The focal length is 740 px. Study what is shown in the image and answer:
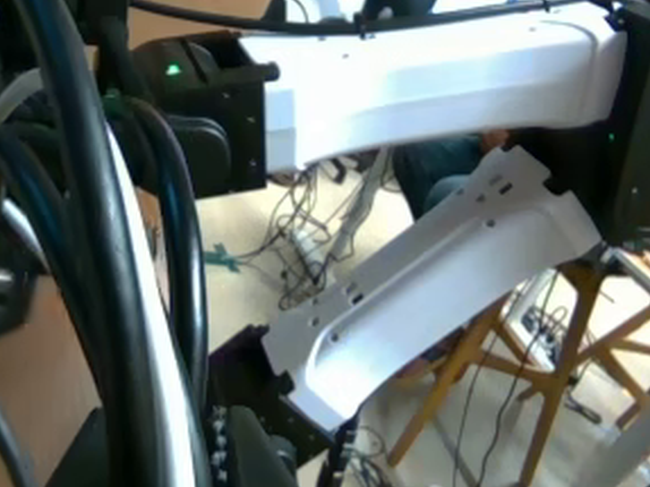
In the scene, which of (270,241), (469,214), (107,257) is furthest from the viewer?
(270,241)

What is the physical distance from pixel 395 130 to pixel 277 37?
73mm

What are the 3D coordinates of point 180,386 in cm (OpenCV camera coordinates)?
(-1.5, 1.4, 7.3)

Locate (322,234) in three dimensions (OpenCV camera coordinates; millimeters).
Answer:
(-21, -40, 3091)

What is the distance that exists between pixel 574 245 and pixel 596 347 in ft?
7.86

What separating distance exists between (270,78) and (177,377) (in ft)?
0.86

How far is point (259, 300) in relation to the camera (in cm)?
252.8

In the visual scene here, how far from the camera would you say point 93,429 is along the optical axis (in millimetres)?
83

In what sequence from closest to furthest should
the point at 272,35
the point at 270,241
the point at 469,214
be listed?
the point at 272,35
the point at 469,214
the point at 270,241

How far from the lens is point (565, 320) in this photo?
108.15 inches

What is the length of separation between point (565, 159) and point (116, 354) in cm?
38.8

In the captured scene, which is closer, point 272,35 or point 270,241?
point 272,35

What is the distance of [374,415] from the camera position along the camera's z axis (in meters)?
2.35

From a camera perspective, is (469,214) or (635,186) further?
(469,214)

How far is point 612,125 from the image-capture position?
0.40 meters

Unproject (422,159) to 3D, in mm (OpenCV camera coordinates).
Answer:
(257, -233, 2109)

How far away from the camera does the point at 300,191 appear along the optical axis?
3344 mm

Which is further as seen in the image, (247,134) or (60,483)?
(247,134)

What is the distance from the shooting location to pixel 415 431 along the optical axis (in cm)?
225.1

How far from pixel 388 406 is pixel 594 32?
7.018 ft

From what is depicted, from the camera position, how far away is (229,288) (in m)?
2.51

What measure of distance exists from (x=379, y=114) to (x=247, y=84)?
7.2 cm

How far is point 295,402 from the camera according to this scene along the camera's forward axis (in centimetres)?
45.5
